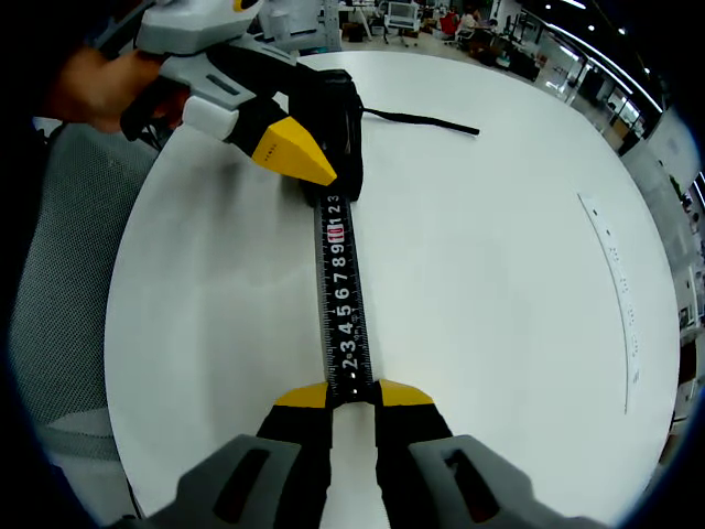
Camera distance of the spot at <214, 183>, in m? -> Close to 0.185 metres.
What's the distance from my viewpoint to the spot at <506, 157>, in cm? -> It's about 19.8 centimetres away.
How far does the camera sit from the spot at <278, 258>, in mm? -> Roughly 155 millimetres.
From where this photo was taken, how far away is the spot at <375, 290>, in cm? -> About 14.6 centimetres from the camera.
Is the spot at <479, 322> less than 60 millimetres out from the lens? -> Nope
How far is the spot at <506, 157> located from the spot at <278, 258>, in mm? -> approx 258 millimetres
